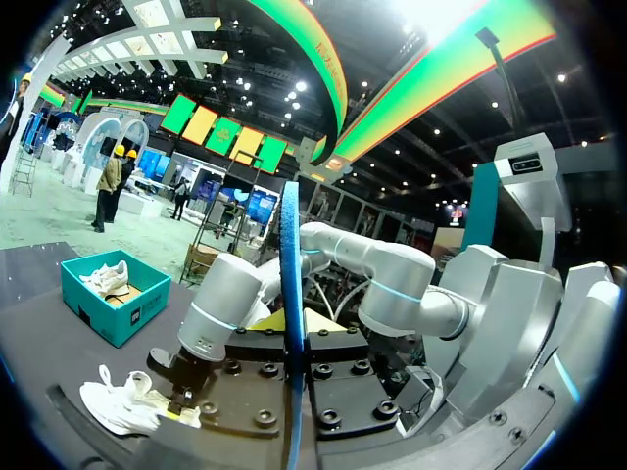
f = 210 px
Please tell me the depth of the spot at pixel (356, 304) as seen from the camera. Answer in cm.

300.5 centimeters

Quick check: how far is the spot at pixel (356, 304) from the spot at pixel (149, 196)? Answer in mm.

5817 millimeters

